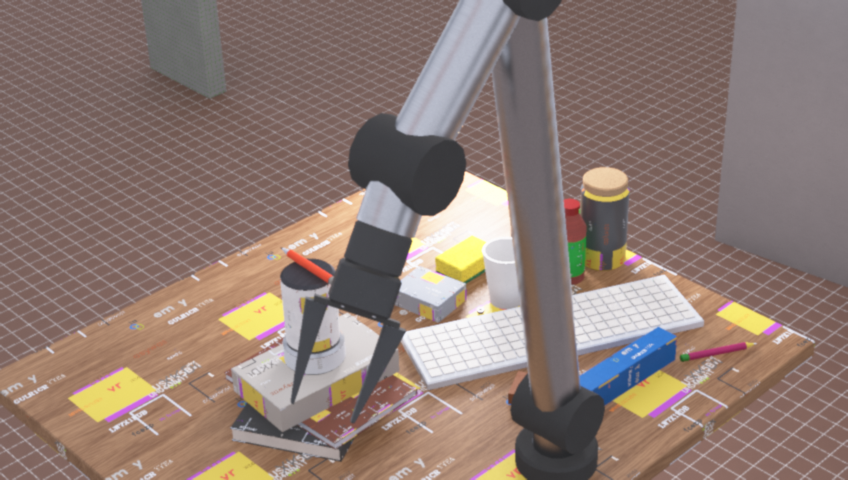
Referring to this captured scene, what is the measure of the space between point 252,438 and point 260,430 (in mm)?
18

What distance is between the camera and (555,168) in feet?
5.386

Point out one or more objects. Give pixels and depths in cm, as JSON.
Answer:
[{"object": "keyboard", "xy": [503, 336], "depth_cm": 216.6}, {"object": "box", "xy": [316, 391], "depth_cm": 198.1}]

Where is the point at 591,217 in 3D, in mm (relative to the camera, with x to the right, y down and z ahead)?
(259, -35, 2282)

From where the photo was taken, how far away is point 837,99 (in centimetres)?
322.1

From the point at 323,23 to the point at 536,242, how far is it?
10.445ft

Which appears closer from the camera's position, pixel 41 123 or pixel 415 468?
pixel 415 468

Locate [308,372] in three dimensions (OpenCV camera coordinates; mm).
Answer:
(-157, 180, 2002)

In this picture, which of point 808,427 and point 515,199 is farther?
point 808,427

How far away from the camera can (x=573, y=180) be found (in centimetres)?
387.6

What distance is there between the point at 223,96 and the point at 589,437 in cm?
265.9

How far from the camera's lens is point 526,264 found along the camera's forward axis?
1.718 m

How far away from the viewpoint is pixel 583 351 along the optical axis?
214.7 cm

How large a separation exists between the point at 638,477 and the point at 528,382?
0.199 meters

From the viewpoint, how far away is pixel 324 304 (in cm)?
151.7

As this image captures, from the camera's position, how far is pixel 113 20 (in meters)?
4.829

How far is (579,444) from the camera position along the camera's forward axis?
188.7cm

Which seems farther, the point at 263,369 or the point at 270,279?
the point at 270,279
